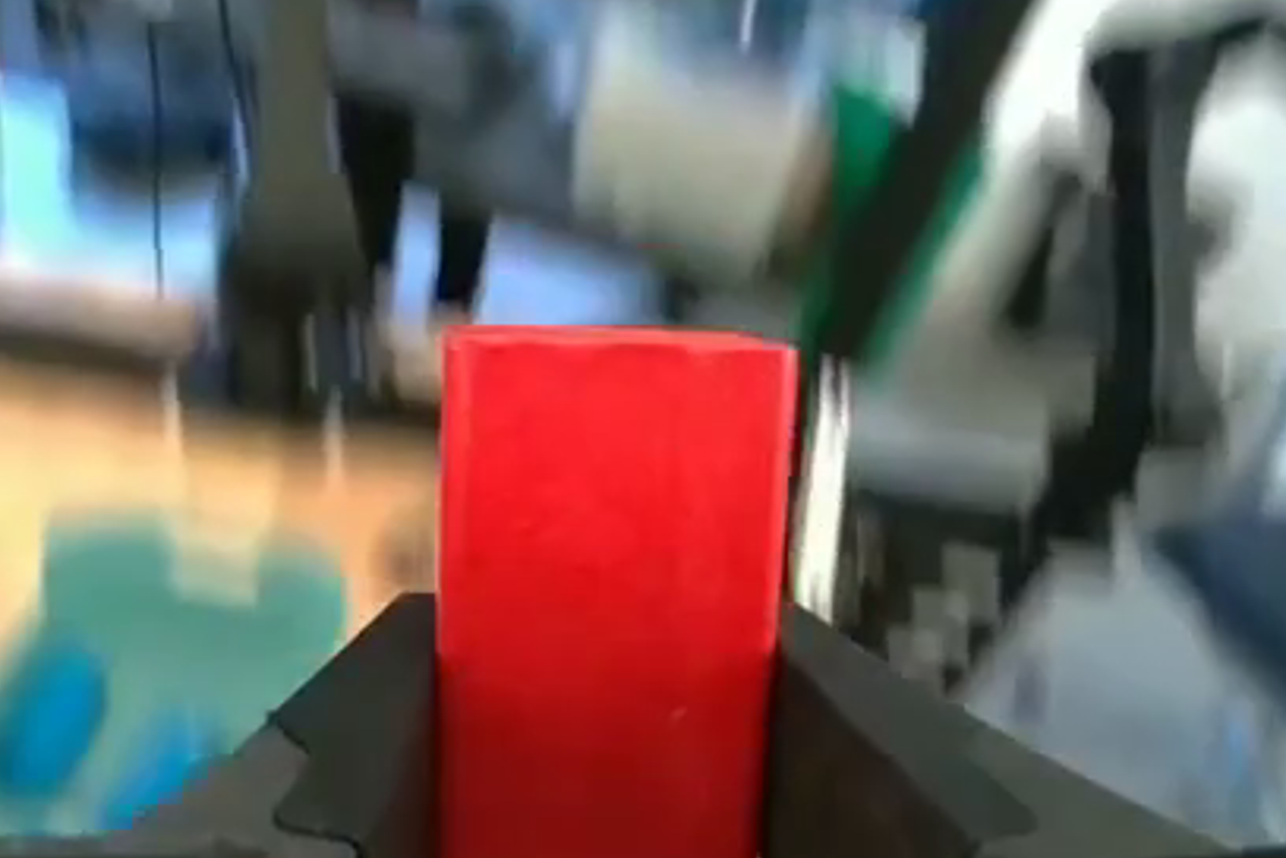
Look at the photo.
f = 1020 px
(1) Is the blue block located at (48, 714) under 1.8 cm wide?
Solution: No.
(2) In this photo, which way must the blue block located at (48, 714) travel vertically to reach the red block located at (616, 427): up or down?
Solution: Up.
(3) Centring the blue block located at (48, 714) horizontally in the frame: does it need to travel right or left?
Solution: Right.
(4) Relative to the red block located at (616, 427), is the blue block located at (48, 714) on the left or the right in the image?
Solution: Left.
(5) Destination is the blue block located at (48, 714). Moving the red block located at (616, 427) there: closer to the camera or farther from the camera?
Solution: Farther.
